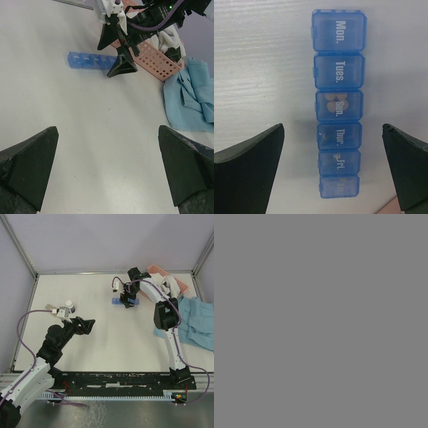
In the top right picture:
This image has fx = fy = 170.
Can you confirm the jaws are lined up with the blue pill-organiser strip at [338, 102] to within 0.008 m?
No.

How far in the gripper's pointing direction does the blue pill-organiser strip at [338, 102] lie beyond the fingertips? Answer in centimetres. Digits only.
1.3

